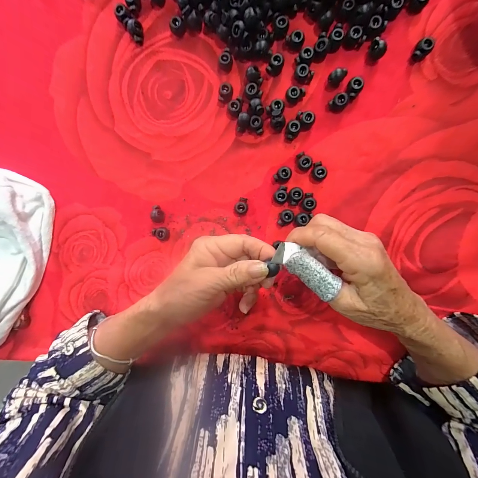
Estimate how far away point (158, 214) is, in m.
0.269
